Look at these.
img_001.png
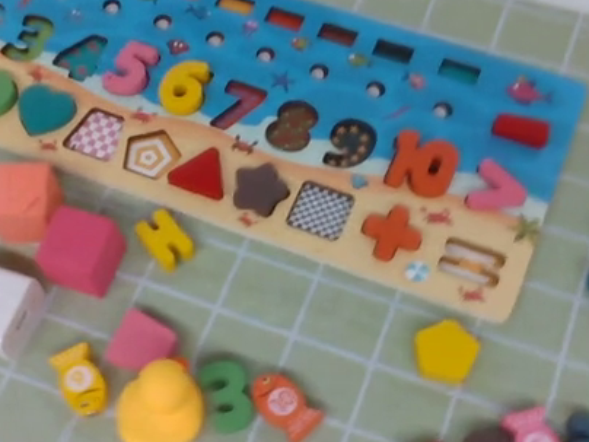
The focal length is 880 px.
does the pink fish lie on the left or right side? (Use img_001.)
right
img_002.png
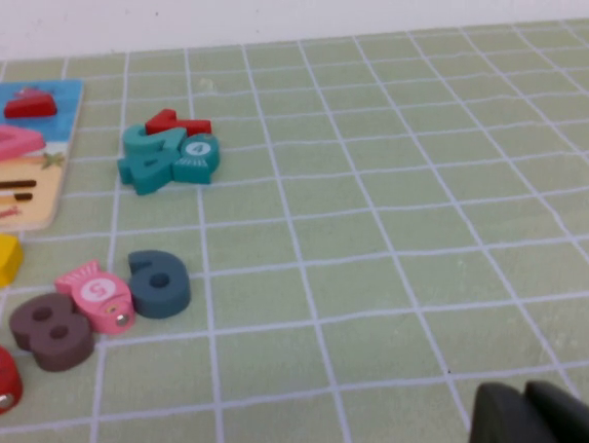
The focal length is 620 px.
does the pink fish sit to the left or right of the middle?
left
